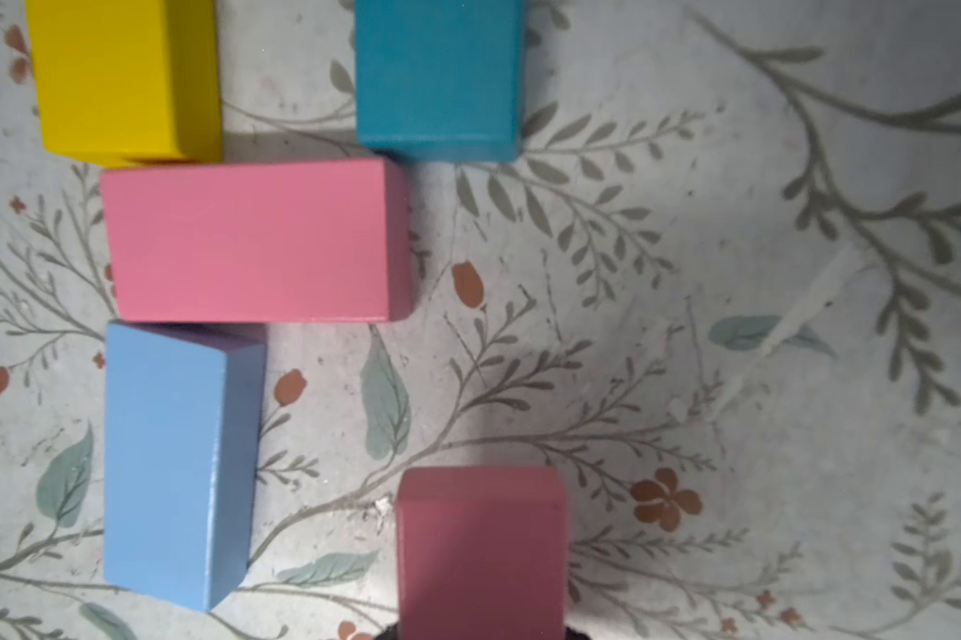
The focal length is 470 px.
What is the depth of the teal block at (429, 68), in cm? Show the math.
Physical size: about 3.0 cm
Edges: (355, 68), (522, 68)
Size in the image = 522 - 355 = 167 px
Depth = focal length * physical size / size in the image = 470 * 3.0 / 167 = 8.4 cm
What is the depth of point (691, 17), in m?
0.088
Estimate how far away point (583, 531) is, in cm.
11.0
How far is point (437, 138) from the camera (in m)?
0.085
